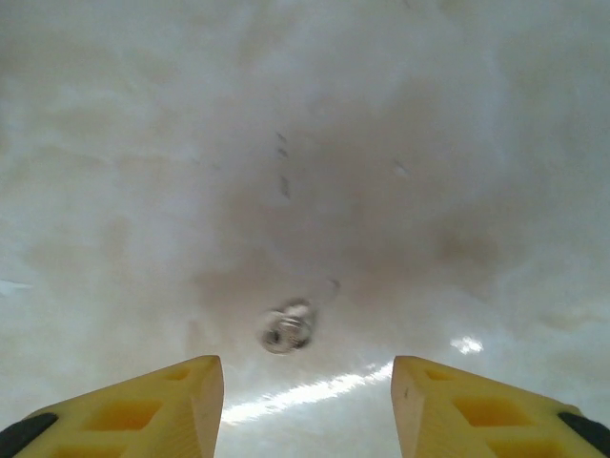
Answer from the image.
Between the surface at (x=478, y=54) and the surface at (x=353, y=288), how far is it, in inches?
3.5 in
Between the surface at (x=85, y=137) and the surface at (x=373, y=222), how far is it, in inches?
4.2 in
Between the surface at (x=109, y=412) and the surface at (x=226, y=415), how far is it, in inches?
3.2 in
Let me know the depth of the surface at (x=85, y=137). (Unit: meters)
0.134 m
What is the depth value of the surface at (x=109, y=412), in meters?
0.069 m
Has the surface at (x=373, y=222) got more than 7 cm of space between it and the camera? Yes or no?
yes
